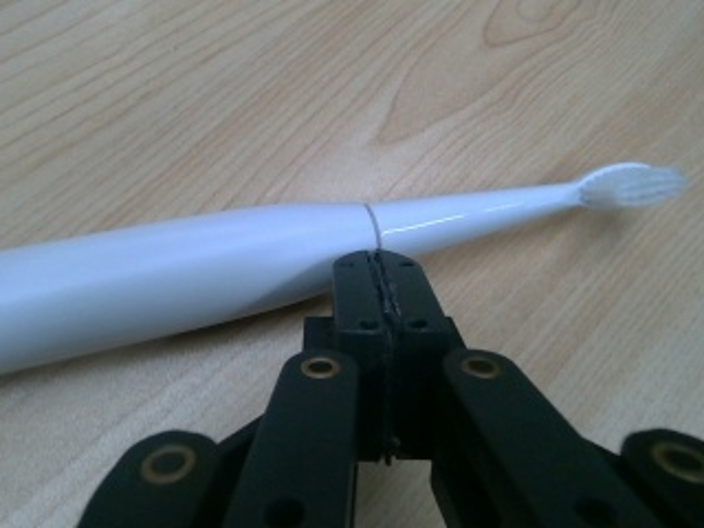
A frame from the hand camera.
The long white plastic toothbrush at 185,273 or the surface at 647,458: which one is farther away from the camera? long white plastic toothbrush at 185,273
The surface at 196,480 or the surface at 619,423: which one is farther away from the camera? surface at 619,423
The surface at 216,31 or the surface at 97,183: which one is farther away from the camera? surface at 216,31
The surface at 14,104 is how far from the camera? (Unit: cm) 12.7
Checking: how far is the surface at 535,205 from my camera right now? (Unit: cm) 12.8
